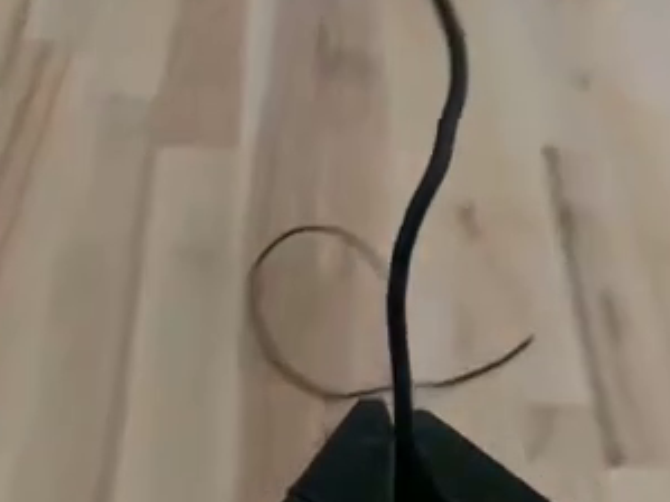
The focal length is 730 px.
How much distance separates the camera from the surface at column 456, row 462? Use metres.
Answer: 0.083 meters
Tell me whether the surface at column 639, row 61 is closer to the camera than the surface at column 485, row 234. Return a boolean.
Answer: False
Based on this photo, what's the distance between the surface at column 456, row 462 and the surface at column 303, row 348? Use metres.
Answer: 0.268 meters
